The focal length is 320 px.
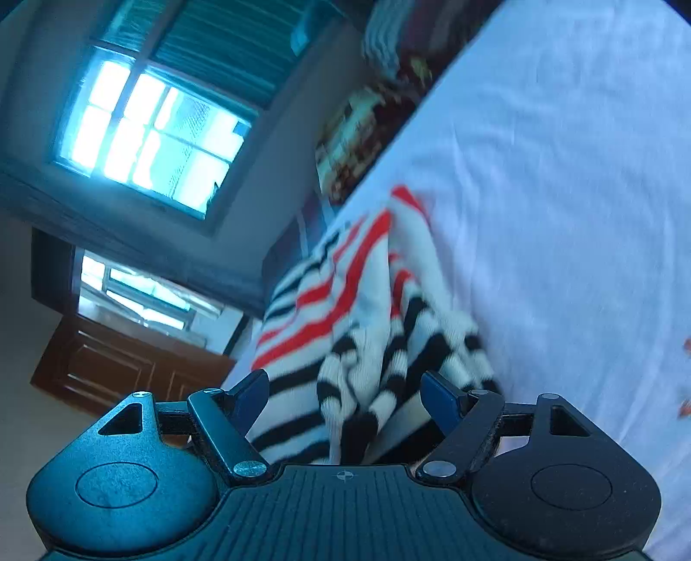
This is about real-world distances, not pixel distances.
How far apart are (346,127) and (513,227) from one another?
117.1cm

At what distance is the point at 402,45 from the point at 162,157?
5.183ft

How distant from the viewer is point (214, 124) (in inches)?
63.35

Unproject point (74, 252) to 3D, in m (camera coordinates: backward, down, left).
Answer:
(-1.619, -0.328, 1.910)

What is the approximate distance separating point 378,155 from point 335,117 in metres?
0.486

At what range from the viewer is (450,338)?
0.619ft

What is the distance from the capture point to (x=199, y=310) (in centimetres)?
359.4

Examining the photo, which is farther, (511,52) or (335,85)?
(335,85)

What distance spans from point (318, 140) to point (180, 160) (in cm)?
91.8

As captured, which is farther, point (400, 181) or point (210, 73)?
point (210, 73)

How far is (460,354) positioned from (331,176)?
3.700 feet

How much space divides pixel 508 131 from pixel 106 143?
2.175 m

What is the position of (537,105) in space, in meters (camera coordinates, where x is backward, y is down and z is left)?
(-0.197, -0.163, -0.160)

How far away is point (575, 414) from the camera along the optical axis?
69 mm

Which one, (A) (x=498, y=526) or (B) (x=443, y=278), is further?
(B) (x=443, y=278)

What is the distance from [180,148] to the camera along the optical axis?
5.425 feet

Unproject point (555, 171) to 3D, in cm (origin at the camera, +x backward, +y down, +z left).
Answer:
(-17.3, -8.8, -14.3)

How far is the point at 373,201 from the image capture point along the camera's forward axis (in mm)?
387

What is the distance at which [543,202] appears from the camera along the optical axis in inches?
6.97

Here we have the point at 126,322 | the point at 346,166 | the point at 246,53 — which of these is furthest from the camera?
the point at 126,322

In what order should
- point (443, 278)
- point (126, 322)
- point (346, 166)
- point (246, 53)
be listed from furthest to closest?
point (126, 322), point (246, 53), point (346, 166), point (443, 278)

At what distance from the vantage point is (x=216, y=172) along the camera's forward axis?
1.781 m

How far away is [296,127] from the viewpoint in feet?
5.191
